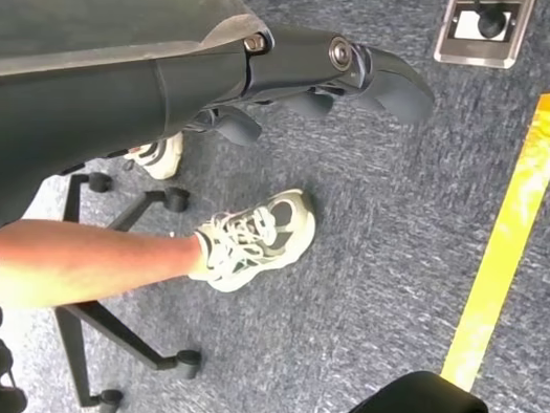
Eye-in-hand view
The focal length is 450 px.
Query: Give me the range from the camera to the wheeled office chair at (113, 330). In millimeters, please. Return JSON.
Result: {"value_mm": 428}
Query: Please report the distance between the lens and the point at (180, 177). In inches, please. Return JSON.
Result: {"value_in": 19.3}
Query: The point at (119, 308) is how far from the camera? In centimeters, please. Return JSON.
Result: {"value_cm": 53.8}
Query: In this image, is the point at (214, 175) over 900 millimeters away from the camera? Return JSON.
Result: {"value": false}
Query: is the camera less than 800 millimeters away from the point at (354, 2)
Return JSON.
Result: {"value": true}
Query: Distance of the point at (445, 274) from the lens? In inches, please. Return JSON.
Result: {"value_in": 12.2}
